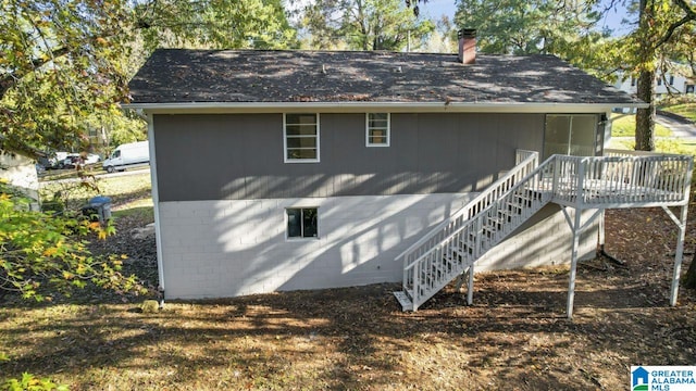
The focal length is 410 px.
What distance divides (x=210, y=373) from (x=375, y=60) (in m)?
9.10

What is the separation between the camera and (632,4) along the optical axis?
677 inches

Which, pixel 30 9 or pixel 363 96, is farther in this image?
pixel 363 96

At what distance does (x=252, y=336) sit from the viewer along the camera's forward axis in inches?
305

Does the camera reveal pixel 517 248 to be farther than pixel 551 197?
Yes

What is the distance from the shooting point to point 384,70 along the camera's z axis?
1107 cm

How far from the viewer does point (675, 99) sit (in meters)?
17.6

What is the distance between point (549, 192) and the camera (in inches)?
343

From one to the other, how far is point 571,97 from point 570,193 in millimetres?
3126

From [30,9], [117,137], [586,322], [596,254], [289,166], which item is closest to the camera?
[30,9]

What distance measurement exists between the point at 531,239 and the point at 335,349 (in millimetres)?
6472

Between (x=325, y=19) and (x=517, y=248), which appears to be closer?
(x=517, y=248)

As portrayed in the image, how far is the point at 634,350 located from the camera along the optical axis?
7004 mm

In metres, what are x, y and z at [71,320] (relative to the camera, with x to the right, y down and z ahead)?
(-5.72, 2.59, 8.40)

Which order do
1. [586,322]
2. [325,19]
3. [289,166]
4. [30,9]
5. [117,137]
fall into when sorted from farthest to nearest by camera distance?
[117,137] > [325,19] > [289,166] > [586,322] > [30,9]

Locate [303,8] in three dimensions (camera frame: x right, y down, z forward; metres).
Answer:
(-2.71, -11.55, 25.05)

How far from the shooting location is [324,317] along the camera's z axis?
843 centimetres

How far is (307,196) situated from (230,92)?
2891 mm

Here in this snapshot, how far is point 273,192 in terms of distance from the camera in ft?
31.1

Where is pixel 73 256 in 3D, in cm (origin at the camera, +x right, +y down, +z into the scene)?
(-342, 76, 506)

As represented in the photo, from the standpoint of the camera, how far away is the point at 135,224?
52.8 feet

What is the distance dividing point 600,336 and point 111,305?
10.1 meters

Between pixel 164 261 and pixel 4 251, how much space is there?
186 inches
